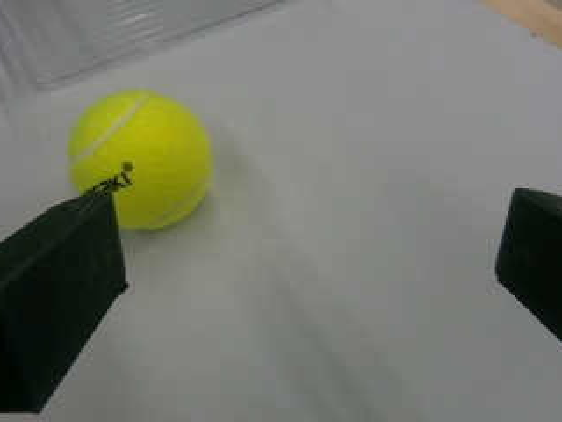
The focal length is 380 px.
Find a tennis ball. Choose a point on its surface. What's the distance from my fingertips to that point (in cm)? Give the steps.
Where the fingertips would meet: pixel (312, 233), depth ≈ 11.2 cm
Tennis ball: pixel (139, 145), depth ≈ 15.9 cm
Forward = object depth − fingertip depth = 15.9 − 11.2 = 4.7 cm
Right of the fingertips ≈ -6.8 cm
Down from the fingertips ≈ -3.4 cm
Total distance = √(forward² + right² + down²) = √(4.7² + (-6.8)² + (-3.4)²) = 8.9 cm
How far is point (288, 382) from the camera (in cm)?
16.7
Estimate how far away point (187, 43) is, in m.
0.294
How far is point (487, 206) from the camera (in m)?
0.219
